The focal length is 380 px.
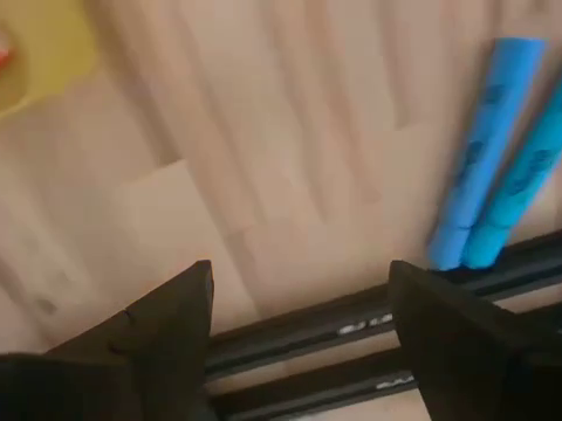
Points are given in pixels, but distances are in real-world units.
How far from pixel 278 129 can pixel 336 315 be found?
0.117 meters

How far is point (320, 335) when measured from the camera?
0.230m

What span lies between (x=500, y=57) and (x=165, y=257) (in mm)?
202

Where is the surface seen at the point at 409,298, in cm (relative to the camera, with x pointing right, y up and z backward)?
(3.1, -2.2, -9.3)

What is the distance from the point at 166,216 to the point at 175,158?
0.035 metres

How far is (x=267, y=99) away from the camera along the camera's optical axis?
0.617ft

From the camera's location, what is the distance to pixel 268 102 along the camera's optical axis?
7.42 inches

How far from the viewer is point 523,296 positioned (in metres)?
0.240

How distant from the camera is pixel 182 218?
214mm

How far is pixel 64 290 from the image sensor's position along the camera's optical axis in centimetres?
23.2

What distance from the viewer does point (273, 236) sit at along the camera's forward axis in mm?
220

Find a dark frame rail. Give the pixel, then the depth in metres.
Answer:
(370, 310), 0.226 metres

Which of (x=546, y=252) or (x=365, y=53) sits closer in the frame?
(x=365, y=53)

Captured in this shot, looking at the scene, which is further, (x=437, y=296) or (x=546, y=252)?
(x=546, y=252)

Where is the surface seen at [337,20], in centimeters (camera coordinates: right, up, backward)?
(2.6, 8.7, -17.4)

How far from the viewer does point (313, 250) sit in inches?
8.83

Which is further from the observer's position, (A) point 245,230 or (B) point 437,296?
(A) point 245,230

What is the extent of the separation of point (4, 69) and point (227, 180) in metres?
0.121
